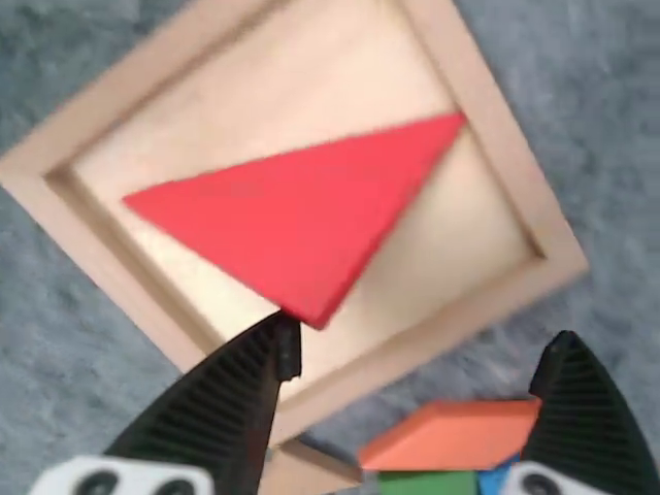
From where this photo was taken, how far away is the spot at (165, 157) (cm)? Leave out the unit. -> 13.5
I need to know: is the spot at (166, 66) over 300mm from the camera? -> No.
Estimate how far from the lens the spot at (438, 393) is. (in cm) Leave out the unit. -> 16.6
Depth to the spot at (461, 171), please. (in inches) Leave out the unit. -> 5.3
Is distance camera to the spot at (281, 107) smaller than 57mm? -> No.
